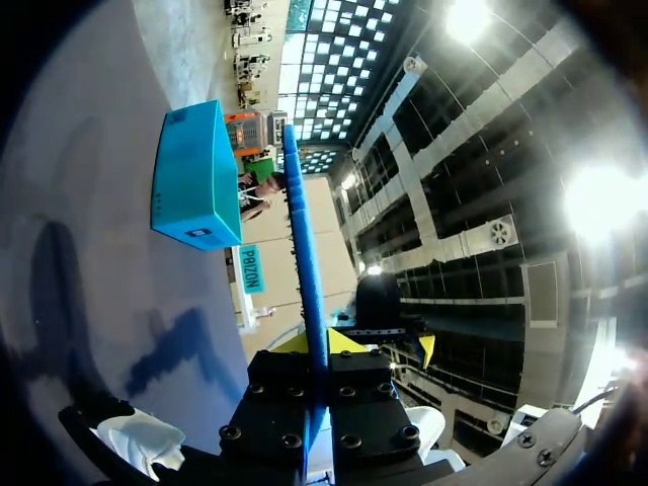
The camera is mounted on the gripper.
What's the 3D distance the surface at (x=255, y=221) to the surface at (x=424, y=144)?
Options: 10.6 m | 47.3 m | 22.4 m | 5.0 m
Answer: 5.0 m
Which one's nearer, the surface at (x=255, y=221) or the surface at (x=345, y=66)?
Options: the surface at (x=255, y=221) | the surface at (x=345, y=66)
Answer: the surface at (x=255, y=221)
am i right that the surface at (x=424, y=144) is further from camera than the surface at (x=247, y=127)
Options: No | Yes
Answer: Yes
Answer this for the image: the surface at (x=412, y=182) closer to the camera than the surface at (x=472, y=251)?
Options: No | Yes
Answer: No
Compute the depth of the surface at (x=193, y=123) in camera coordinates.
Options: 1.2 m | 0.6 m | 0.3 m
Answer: 0.3 m
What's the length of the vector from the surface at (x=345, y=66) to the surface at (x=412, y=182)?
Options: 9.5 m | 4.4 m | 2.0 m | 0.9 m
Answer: 4.4 m
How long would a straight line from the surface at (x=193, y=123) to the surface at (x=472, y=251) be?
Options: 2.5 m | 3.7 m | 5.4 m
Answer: 5.4 m
